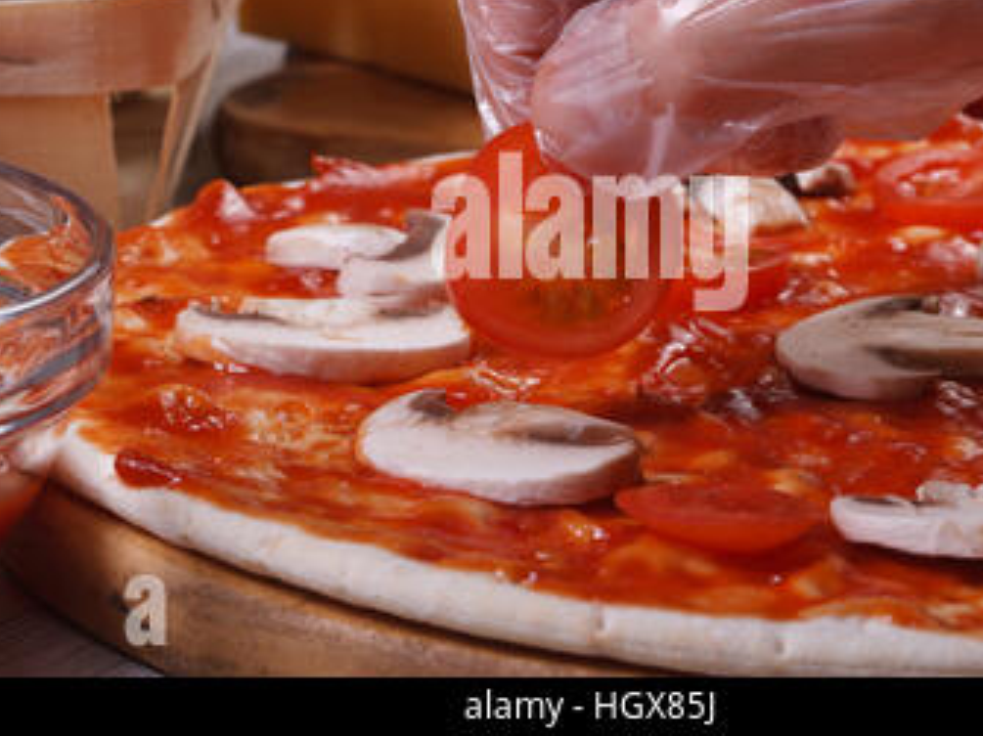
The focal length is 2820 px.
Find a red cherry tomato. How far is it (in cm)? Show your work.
Pixel: (547, 297)
Opposite edges: (470, 168), (614, 347)
Size in pixels = sqrt((614 - 470)^2 + (347 - 168)^2) = 230 px
Physical size ≈ 3.7 cm
Depth = focal length * physical size / size in pixels = 2820 * 3.7 / 230 = 45.4 cm
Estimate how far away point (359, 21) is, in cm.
70.8
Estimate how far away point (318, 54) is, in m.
0.734
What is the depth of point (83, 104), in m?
0.554
